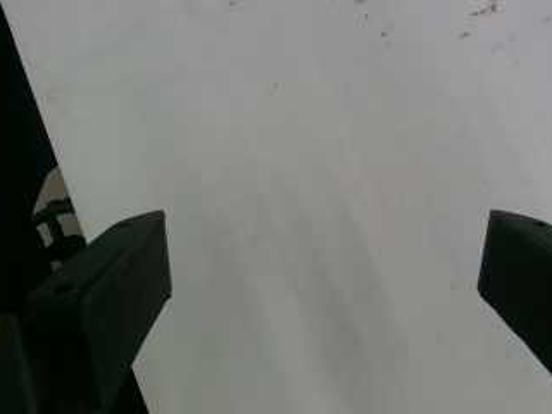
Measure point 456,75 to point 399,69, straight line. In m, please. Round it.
About 0.03 m.

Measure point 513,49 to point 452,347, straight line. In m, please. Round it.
About 0.15 m.

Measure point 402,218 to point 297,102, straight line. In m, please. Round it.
About 0.08 m.

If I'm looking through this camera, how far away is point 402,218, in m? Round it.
About 0.19 m.

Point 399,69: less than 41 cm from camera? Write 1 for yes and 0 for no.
1

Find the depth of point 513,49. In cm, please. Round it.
About 19 cm.

